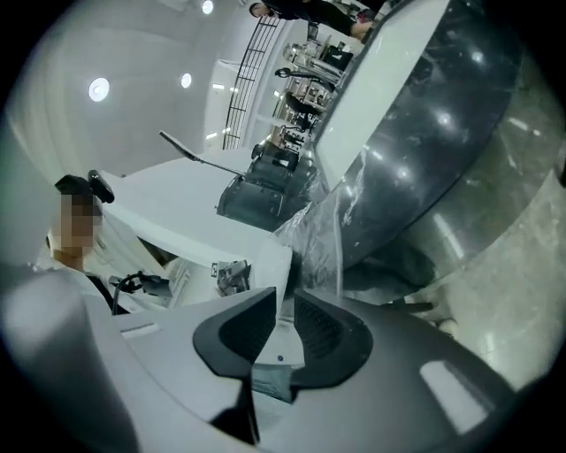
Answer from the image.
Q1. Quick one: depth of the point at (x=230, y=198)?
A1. 1.17m

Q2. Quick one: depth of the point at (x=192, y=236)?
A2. 0.67m

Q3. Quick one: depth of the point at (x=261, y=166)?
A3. 1.88m

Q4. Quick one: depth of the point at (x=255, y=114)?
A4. 4.50m

